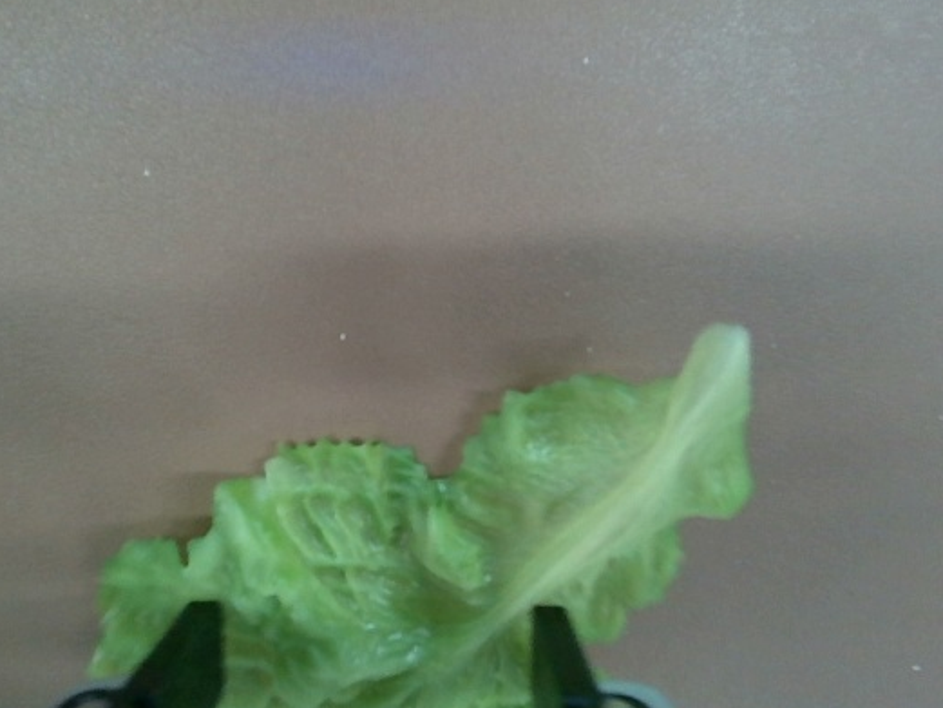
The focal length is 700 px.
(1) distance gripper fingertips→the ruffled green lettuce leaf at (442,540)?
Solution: 3.2 centimeters
